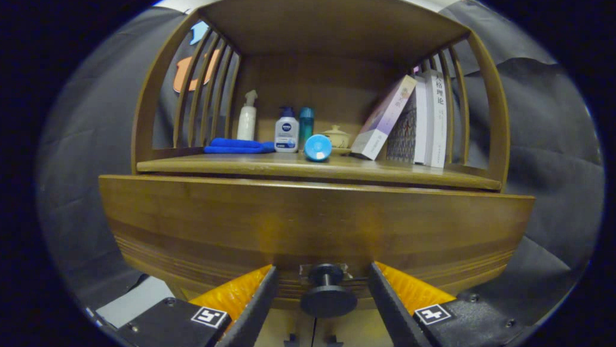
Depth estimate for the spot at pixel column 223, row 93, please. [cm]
45 centimeters
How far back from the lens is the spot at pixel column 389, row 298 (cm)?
8 centimeters
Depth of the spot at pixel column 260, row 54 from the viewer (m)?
0.48 meters
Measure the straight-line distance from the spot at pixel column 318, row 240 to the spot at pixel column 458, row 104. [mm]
417 millimeters
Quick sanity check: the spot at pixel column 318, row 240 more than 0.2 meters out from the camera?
no
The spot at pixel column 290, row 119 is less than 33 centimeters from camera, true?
no
